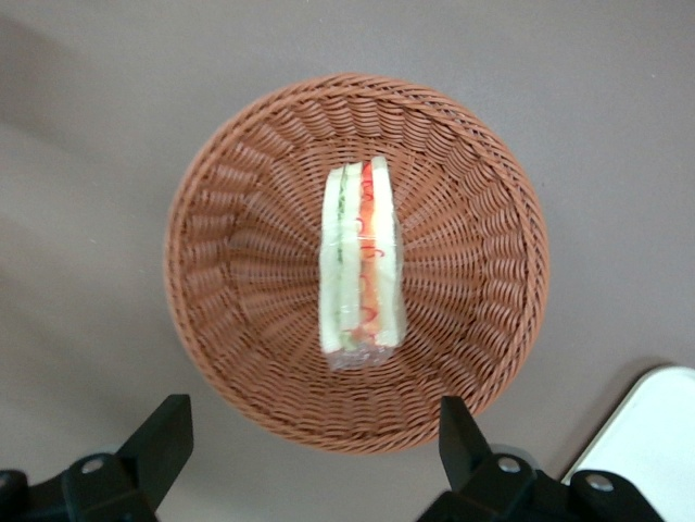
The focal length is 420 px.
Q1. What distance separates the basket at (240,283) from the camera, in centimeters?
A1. Roughly 37.1cm from the viewpoint.

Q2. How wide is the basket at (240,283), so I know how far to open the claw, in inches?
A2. I'd put it at 11.3in.

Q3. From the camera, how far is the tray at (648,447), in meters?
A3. The camera is 0.376m from the tray at (648,447).

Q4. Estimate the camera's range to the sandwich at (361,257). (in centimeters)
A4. Maybe 27.4cm.

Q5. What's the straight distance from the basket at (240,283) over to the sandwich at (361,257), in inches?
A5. Looks like 5.7in.

